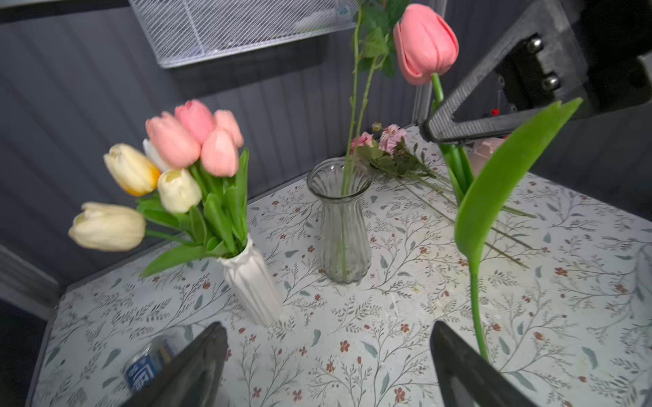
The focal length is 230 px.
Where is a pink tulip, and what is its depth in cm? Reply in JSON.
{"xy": [424, 37], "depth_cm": 14.1}
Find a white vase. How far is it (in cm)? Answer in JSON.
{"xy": [248, 277], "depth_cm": 31.4}
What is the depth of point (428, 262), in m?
0.47
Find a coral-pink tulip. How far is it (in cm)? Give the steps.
Position in the image: (220, 160)
Edges: (201, 152), (237, 152)
Span in pixels = 237 - 201 = 36 px
Actual span ~ 3.1 cm
Depth = focal length * actual span / span in pixels = 230 * 3.1 / 36 = 19.8 cm
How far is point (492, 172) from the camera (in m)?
0.12
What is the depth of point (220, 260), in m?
0.29
